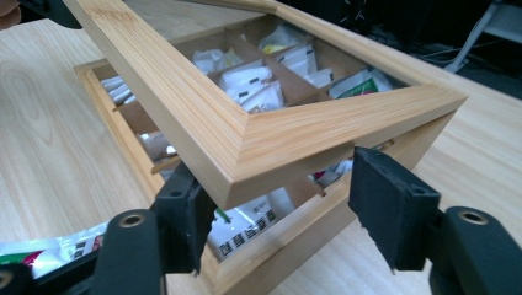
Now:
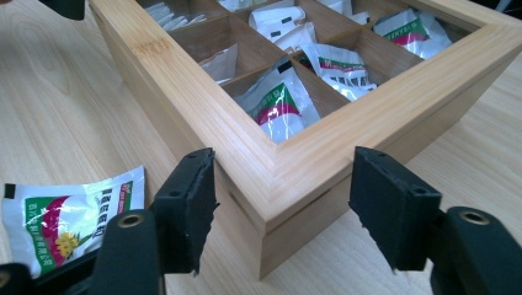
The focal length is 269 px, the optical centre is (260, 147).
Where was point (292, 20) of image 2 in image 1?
[259, 80]
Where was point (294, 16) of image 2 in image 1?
[262, 76]
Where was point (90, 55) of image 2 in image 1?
[74, 104]
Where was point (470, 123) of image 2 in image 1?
[425, 170]
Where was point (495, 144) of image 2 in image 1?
[446, 189]
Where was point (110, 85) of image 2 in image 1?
[91, 134]
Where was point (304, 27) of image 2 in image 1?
[271, 86]
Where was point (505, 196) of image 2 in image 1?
hidden
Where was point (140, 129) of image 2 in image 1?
[118, 179]
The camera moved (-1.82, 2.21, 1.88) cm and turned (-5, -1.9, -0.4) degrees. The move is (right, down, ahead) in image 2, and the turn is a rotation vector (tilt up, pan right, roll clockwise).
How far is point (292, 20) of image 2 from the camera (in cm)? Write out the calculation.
Match in image 1: (259, 80)
Lens distortion: small
Without the rotation = (259, 80) rotated by (5, 1.9, 0.4) degrees = (269, 54)
Disparity in y = 54 - 20 = 34 px
Pixels from centre = 54 - 147 = -93 px
Depth = (focal length * move down - pixels from centre * move ahead) / disparity = (269 * 2.21 - (-93) * 1.88) / 34 = (594.49 - (-174.84)) / 34 = 769.33 / 34 = 22.6 cm
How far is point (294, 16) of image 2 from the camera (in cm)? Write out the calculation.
Match in image 1: (262, 76)
Lens distortion: small
Without the rotation = (262, 76) rotated by (5, 1.9, 0.4) degrees = (272, 50)
Disparity in y = 50 - 16 = 34 px
Pixels from centre = 50 - 147 = -97 px
Depth = (focal length * move down - pixels from centre * move ahead) / disparity = (269 * 2.21 - (-97) * 1.88) / 34 = (594.49 - (-182.36)) / 34 = 776.85 / 34 = 22.8 cm
